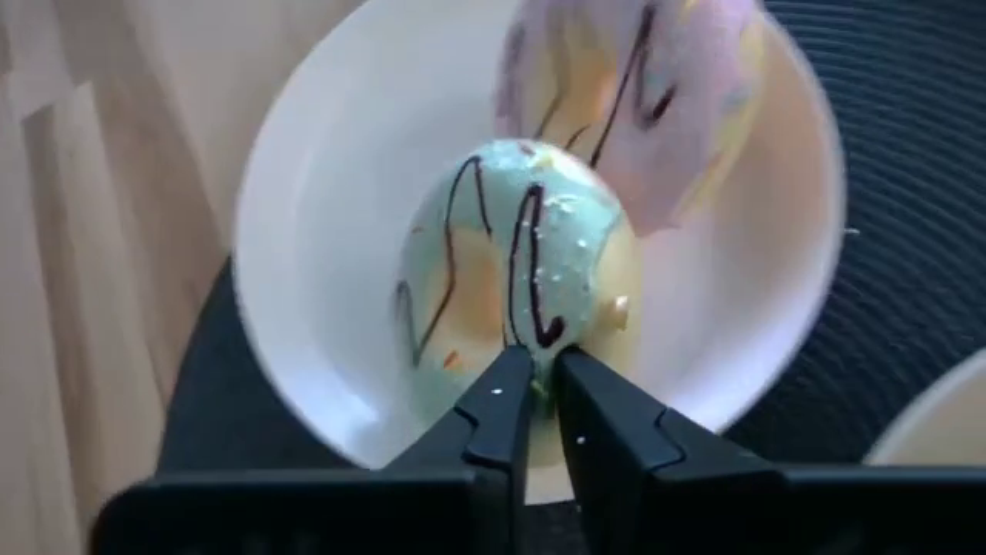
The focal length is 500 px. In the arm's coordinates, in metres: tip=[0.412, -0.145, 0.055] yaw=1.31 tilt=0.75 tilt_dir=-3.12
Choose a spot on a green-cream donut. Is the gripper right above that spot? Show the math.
Green-cream donut: at (516, 264)
Where the gripper would land: (578, 394)
Gap right in the picture ~ -0.004 m
Gap up in the picture ~ 0.021 m
Picture right, in the arm's axes = (cos(yaw), sin(yaw)) = (cos(1.31), sin(1.31)) = (0.258, 0.966)
Picture up, in the arm's axes = (-sin(yaw), cos(yaw)) = (-0.966, 0.258)
Move = gap right * picture right + gap up * picture up = -0.004 * (0.258, 0.966) + 0.021 * (-0.966, 0.258) = (-0.021, 0.002) m
Goal = tip + move = (0.412, -0.145) + (-0.021, 0.002) = (0.391, -0.143) m
Distance to move = sqrt((-0.021)**2 + 0.002**2) = 0.021 m
Lined up (within 0.02 m)? 0.021 >= 0.02, so no
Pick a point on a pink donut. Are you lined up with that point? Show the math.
Pink donut: at (632, 93)
Where the gripper would land: (578, 394)
Gap right in the picture ~ 0.024 m
Gap up in the picture ~ 0.072 m
Picture right, in the arm's axes = (cos(yaw), sin(yaw)) = (cos(1.31), sin(1.31)) = (0.258, 0.966)
Picture up, in the arm's axes = (-sin(yaw), cos(yaw)) = (-0.966, 0.258)
Move = gap right * picture right + gap up * picture up = 0.024 * (0.258, 0.966) + 0.072 * (-0.966, 0.258) = (-0.063, 0.042) m
Goal = tip + move = (0.412, -0.145) + (-0.063, 0.042) = (0.349, -0.103) m
Distance to move = sqrt((-0.063)**2 + 0.042**2) = 0.076 m
Lined up (within 0.02 m)? 0.076 >= 0.02, so no
